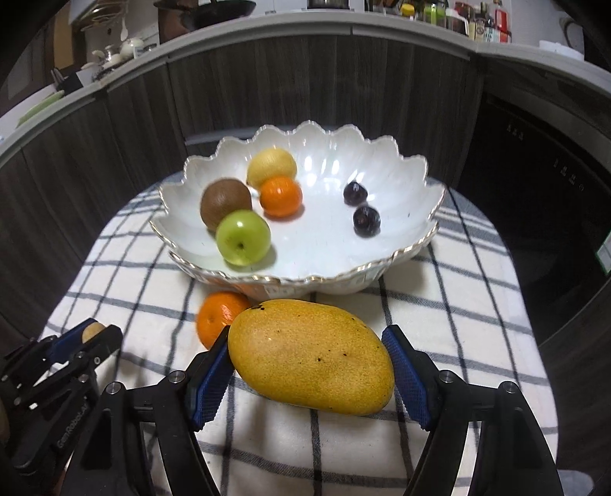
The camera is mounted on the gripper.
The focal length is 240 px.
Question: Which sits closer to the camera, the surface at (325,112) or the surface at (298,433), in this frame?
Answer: surface at (298,433)

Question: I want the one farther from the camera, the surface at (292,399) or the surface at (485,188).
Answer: surface at (485,188)

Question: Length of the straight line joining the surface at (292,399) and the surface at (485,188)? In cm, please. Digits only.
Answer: 71.8

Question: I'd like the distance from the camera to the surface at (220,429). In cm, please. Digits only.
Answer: 12.1

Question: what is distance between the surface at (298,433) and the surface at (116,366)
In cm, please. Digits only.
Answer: 17.1

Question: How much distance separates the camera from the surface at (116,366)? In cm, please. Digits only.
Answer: 14.6

